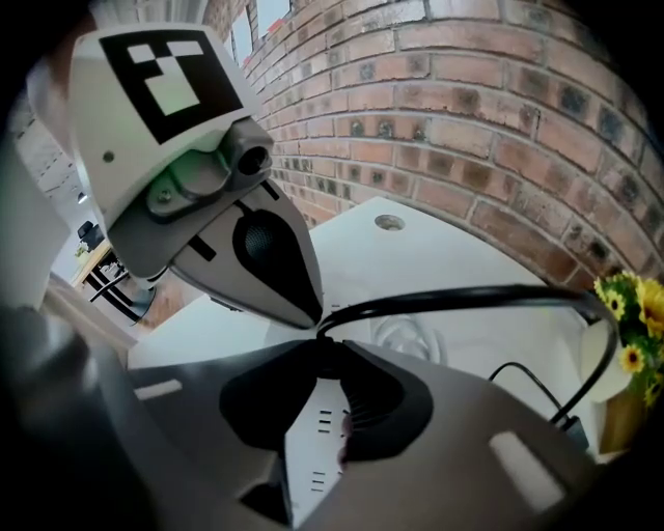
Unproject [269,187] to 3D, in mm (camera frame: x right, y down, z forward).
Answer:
(-45, -55, 101)

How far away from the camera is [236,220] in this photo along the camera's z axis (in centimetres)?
7.9

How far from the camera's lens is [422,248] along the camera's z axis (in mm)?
229

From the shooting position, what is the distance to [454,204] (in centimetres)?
24.6

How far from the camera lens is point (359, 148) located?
33.0 cm

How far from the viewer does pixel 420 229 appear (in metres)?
0.263

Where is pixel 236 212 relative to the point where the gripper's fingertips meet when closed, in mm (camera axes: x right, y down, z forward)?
(-49, -83, -27)

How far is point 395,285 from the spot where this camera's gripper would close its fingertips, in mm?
121

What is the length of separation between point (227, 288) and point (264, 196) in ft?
0.211

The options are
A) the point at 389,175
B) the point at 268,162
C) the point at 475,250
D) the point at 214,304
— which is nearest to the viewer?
the point at 268,162

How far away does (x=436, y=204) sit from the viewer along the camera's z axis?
27.6 centimetres

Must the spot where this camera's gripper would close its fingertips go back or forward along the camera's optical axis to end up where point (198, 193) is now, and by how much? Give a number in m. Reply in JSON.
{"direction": "back", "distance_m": 0.054}

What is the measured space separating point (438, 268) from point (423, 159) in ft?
0.704

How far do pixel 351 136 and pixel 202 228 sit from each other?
41.1 cm

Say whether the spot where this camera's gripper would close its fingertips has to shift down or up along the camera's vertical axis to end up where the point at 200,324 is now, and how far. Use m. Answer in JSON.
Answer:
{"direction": "down", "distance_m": 0.029}

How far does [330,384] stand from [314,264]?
3.84 inches

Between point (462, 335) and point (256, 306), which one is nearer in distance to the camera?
point (256, 306)

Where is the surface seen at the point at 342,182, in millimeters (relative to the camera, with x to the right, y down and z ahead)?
(32, -243, 434)

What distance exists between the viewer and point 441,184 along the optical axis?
0.244m

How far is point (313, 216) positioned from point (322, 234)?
42.3 centimetres

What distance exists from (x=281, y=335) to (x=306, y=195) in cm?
58.8

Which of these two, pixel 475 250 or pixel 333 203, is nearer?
pixel 475 250

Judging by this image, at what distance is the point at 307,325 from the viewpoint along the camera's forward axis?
4.27 inches

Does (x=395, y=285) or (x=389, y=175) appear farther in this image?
(x=389, y=175)

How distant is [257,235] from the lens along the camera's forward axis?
0.108 meters

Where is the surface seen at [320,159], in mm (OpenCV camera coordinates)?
(-39, -333, 444)

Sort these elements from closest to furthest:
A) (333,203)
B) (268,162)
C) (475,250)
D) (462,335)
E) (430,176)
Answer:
(268,162), (462,335), (475,250), (430,176), (333,203)
